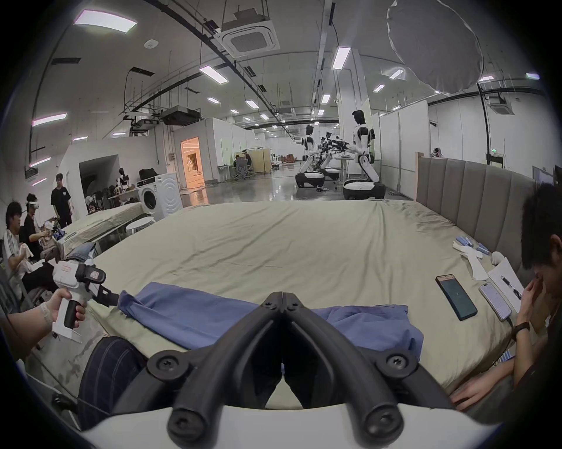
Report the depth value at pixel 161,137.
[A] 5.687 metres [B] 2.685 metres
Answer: [A] 5.687 metres
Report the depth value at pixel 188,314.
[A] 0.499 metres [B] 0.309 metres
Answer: [B] 0.309 metres
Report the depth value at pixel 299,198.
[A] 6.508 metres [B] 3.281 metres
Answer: [B] 3.281 metres
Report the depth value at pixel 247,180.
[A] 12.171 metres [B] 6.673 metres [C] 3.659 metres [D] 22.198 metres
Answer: [B] 6.673 metres
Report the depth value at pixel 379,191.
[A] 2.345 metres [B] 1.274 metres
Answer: [A] 2.345 metres
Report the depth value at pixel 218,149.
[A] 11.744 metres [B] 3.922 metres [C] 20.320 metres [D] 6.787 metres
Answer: [D] 6.787 metres
